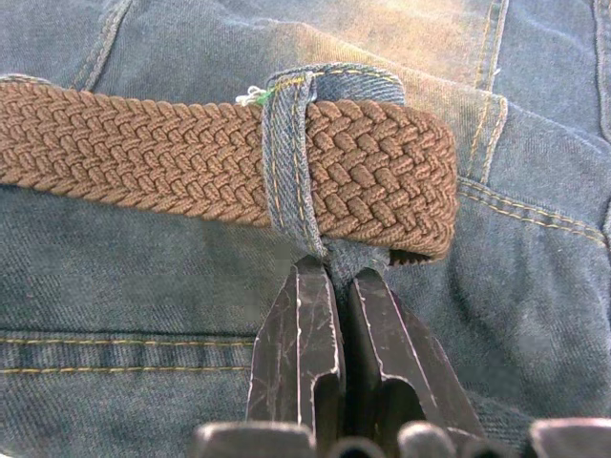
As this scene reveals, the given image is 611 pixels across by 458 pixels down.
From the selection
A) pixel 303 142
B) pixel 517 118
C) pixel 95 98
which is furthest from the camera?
pixel 517 118

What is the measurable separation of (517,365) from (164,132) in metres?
0.134

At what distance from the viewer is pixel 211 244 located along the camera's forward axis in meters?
0.130

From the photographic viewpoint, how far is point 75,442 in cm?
10.0

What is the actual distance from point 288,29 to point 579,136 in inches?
6.05

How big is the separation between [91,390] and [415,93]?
18.0 centimetres

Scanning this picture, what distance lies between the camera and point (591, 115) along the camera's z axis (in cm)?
18.9

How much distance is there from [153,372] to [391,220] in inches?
3.24

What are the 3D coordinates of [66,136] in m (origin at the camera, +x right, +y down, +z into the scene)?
(-0.071, -0.027, 0.110)

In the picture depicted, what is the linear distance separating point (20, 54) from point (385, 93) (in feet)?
0.534

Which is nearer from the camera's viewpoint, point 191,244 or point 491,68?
point 191,244

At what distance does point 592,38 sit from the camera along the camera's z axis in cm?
21.9

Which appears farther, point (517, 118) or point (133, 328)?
point (517, 118)

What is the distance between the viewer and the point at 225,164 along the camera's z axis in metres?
0.100

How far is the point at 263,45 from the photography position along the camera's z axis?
183mm

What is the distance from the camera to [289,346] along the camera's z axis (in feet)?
0.207

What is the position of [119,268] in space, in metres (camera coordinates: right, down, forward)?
(-0.061, 0.013, 0.123)

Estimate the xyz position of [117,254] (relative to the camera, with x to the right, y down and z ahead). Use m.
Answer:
(-0.063, 0.009, 0.124)

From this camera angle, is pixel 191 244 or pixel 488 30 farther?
pixel 488 30

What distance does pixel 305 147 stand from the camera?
0.284 ft

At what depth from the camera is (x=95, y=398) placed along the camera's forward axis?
10.5 centimetres

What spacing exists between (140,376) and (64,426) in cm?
2.2

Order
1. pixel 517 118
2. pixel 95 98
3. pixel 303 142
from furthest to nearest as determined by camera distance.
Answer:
pixel 517 118 > pixel 95 98 > pixel 303 142
